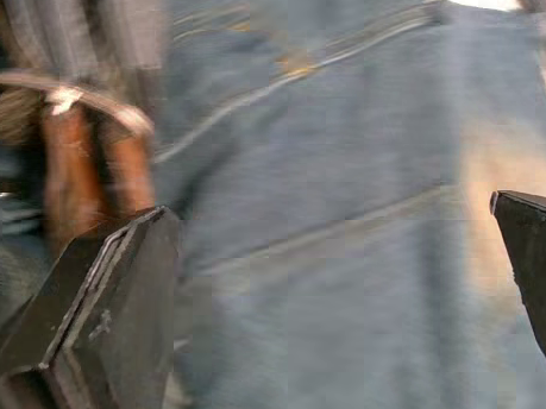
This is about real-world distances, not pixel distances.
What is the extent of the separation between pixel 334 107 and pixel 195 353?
0.438 feet

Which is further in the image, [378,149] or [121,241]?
[378,149]

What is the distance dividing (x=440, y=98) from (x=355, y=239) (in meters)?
0.119

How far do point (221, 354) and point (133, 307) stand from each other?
0.095 metres

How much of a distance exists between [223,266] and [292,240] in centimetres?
3.4

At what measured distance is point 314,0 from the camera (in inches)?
9.25

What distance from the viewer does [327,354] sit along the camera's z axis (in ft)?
0.600

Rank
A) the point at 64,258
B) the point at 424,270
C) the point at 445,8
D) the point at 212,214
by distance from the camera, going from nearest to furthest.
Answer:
the point at 64,258 → the point at 212,214 → the point at 424,270 → the point at 445,8

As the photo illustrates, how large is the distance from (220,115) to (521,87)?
11.06 inches

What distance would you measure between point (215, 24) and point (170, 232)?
0.436ft

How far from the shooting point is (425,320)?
215 millimetres

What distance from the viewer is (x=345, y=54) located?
238mm

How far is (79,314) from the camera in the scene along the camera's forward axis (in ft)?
0.203

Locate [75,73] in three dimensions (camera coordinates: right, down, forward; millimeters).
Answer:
(-50, -33, 119)

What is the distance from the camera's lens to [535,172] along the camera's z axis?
32.8 centimetres

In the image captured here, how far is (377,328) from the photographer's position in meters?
0.200

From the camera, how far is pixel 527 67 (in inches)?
14.44

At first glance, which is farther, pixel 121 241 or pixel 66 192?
pixel 66 192

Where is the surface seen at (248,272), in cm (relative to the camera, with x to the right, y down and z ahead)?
(-0.9, 2.5, 17.4)

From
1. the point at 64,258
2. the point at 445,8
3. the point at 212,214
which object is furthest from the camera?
the point at 445,8

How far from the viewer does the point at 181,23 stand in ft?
0.624

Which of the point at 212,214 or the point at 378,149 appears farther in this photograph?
the point at 378,149

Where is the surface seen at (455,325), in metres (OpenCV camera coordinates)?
(0.087, 0.058, 0.220)
